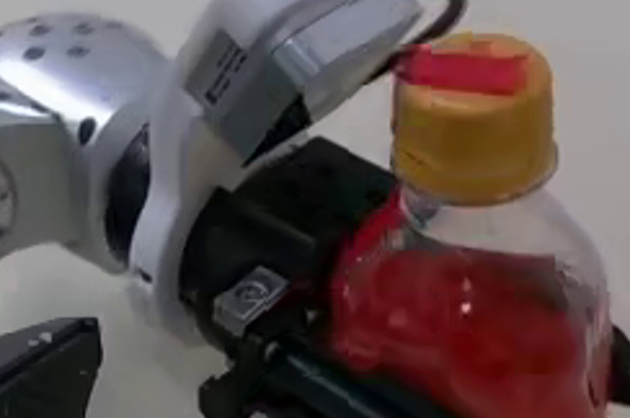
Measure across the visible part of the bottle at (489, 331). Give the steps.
Physical size ~ 5.9 cm
Endpoints: (337, 351), (609, 317)
Size in the image = sqrt((609 - 337)**2 + (351 - 317)**2) = 274 px
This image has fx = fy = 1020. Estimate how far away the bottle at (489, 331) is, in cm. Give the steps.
Distance = focal length * physical size / size in the image = 1020 * 5.9 / 274 = 22.0 cm
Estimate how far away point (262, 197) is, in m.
0.240
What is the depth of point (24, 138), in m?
0.264
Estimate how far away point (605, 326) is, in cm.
22.5
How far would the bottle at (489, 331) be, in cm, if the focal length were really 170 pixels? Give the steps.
Distance = focal length * physical size / size in the image = 170 * 5.9 / 274 = 3.7 cm
